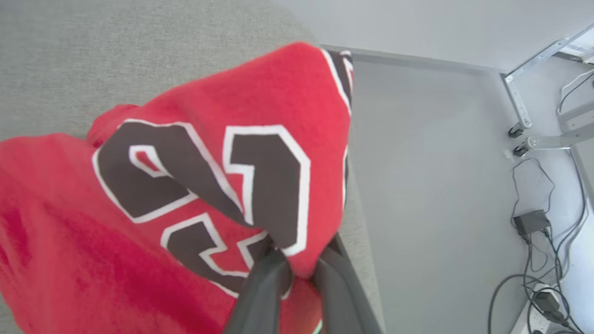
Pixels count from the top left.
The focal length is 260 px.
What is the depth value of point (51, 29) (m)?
0.25 meters.
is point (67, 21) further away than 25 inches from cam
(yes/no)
No.
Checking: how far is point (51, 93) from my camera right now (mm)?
221 millimeters.
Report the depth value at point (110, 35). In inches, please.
10 inches.
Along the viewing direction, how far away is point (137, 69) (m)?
0.26 meters.
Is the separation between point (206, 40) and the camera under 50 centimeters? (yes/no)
Yes.
